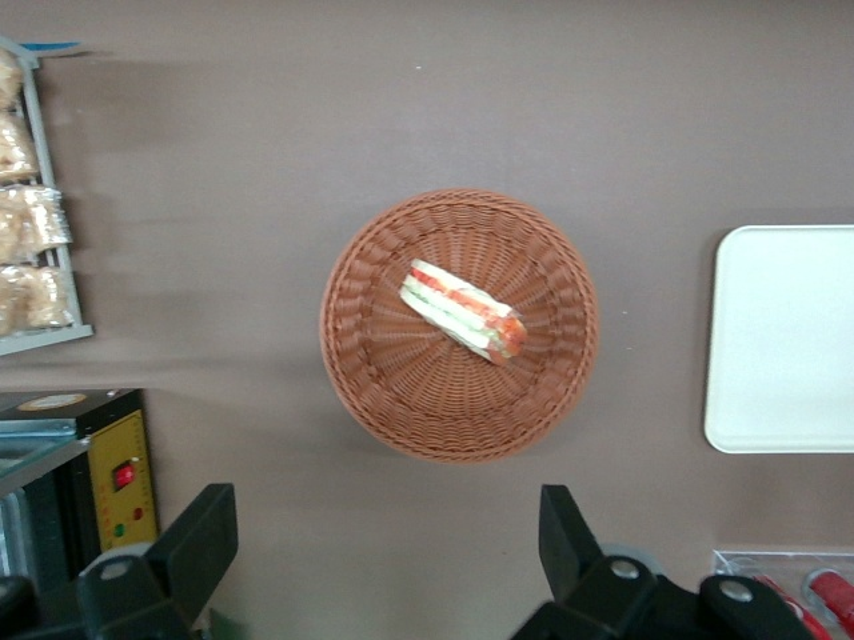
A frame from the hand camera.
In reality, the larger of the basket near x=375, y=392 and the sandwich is the basket.
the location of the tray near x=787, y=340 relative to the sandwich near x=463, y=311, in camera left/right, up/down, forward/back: 38.1cm right, 3.1cm down and 10.0cm forward
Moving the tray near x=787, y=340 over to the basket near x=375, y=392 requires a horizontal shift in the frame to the left.
